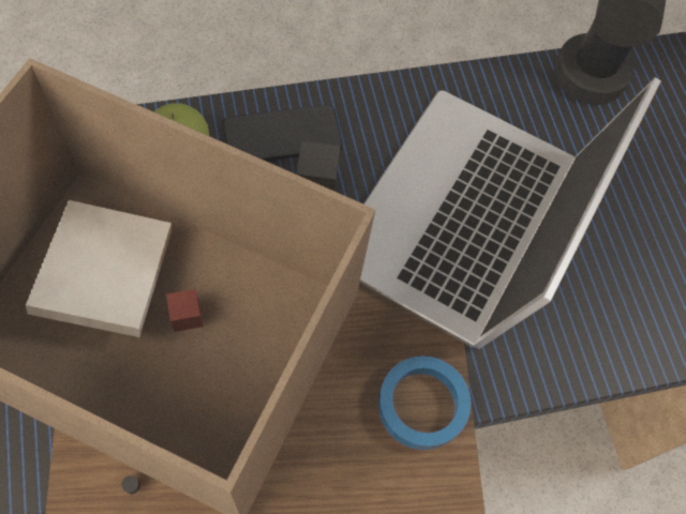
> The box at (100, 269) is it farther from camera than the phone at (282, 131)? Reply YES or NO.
NO
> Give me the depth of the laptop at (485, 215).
101.9cm
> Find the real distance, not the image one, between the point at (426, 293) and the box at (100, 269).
38.8cm
